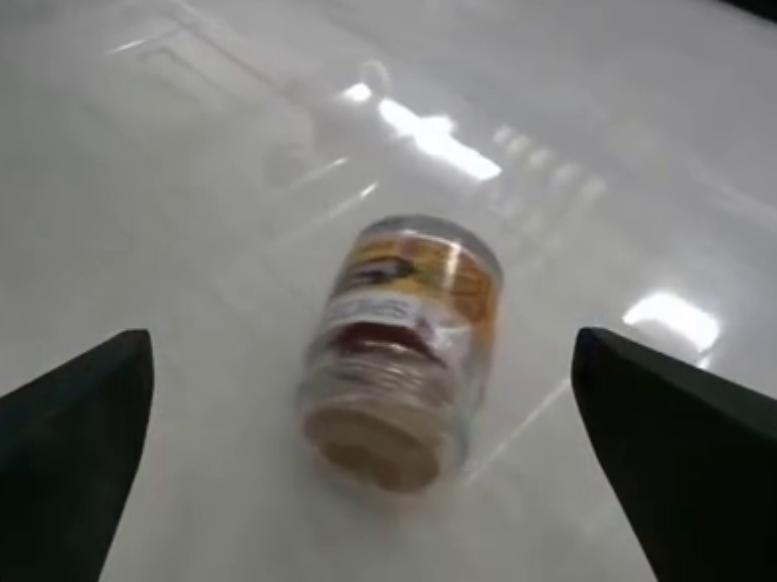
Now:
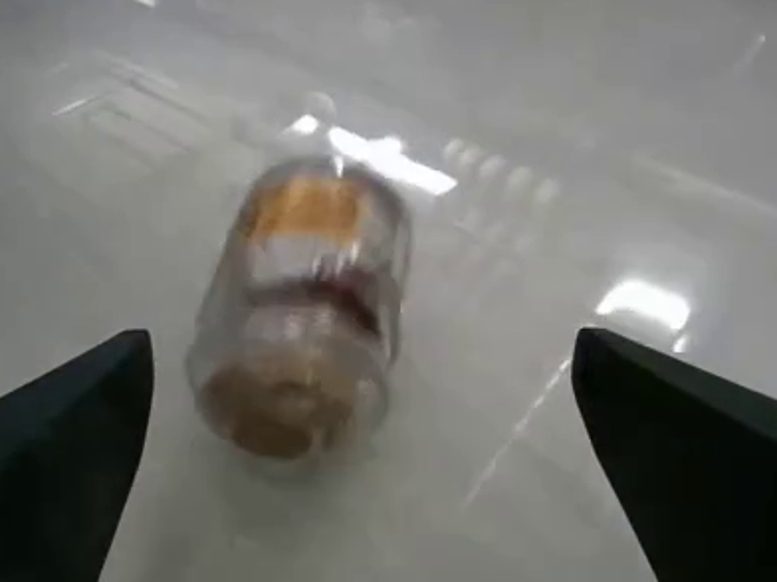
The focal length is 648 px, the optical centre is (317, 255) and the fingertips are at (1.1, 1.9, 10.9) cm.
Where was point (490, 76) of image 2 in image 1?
[547, 69]
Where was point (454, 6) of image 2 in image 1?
out of view
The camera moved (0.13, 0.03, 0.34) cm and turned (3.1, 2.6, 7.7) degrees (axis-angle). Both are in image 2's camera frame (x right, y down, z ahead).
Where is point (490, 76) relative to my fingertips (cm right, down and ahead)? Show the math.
Same point in image 1: (547, 69)
Lens distortion: small
Corrected for the turn = (547, 69) rotated by (-3.1, -2.6, -7.7) degrees = (488, 82)
Disparity in y = 82 - 76 = 6 px, too small to triangulate
Depth ~ 27.1 cm
Right of the camera = (x - centre x) * depth / focal length = (490 - 317) * 27.1 / 648 = 7.2 cm
Down from the camera = (y - centre y) * depth / focal length = (76 - 255) * 27.1 / 648 = -7.5 cm
From the fingertips = (right, down, depth) - fingertips = (7.2, -7.5, 27.1) - (1.1, 1.9, 10.9) = (6.1, -9.4, 16.2) cm
Between the fingers? no
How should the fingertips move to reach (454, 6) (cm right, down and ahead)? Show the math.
Same point in image 1: out of view, so can't triangulate
Depth ~ 32.5 cm
Right of the camera = (x - centre x) * depth / focal length = (454 - 317) * 32.5 / 648 = 6.9 cm
Down from the camera = (y - centre y) * depth / focal length = (6 - 255) * 32.5 / 648 = -12.5 cm
From the fingertips = (right, down, depth) - fingertips = (6.9, -12.5, 32.5) - (1.1, 1.9, 10.9) = (5.8, -14.4, 21.6) cm
Between the fingers? no
